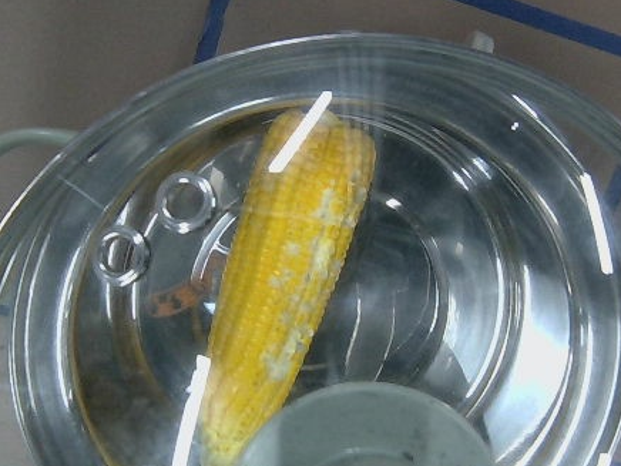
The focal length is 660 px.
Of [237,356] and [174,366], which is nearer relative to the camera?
[237,356]

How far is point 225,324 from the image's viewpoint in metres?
0.293

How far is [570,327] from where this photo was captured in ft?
0.909

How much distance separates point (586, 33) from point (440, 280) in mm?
158

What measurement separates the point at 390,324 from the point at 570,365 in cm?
9.6

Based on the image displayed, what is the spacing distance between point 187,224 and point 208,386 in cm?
7.6

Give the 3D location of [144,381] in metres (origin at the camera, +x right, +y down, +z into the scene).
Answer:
(-0.075, 0.067, 0.297)

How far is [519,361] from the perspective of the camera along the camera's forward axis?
12.32 inches

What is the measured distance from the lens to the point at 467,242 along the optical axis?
31.3 cm

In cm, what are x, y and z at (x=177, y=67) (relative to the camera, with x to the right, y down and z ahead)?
(-7.1, -8.8, 35.7)

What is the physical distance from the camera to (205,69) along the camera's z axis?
0.228 m

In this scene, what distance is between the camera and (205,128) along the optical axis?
0.831 ft

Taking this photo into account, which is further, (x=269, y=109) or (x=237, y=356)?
(x=237, y=356)

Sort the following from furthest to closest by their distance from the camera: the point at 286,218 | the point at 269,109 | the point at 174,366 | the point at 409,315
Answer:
the point at 409,315 > the point at 174,366 > the point at 286,218 > the point at 269,109

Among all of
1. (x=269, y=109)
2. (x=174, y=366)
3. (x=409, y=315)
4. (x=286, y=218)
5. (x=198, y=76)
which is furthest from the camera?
(x=409, y=315)

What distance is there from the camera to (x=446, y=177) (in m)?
0.293

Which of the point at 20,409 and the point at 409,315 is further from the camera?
the point at 409,315

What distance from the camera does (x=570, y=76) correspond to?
36.2 cm

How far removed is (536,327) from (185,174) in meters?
0.170

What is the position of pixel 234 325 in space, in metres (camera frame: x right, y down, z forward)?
(-0.033, 0.040, 0.286)

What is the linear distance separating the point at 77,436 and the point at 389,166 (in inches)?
6.90

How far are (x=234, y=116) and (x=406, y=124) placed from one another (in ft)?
0.230

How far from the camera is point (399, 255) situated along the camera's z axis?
334 mm
